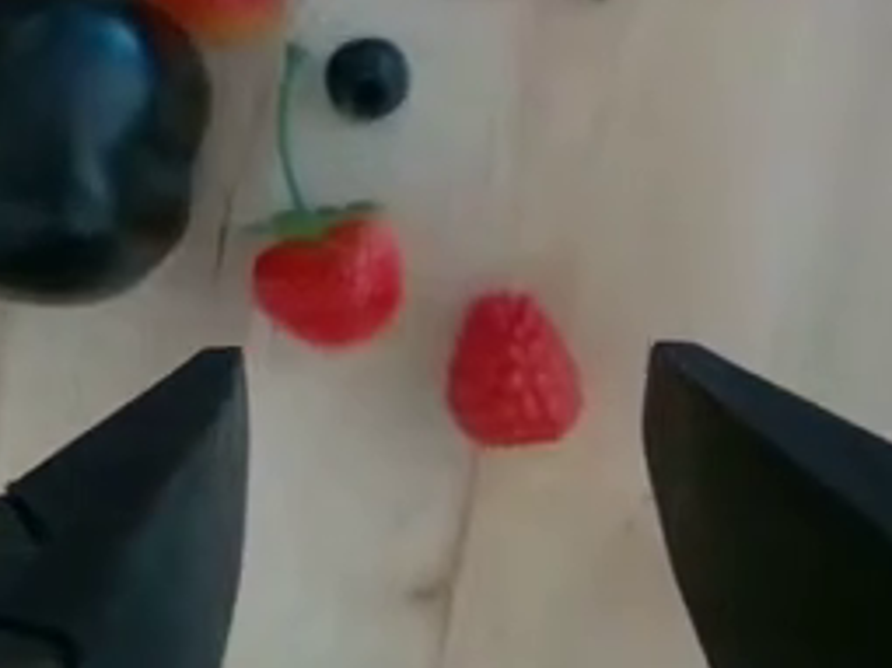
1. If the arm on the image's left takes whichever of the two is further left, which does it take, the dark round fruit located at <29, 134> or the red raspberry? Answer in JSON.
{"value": "the dark round fruit"}
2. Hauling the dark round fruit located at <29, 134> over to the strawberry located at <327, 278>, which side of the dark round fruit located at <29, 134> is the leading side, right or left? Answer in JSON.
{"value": "right"}
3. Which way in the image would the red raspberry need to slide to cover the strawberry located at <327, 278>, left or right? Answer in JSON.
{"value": "left"}
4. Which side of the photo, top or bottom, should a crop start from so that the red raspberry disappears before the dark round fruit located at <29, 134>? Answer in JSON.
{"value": "bottom"}
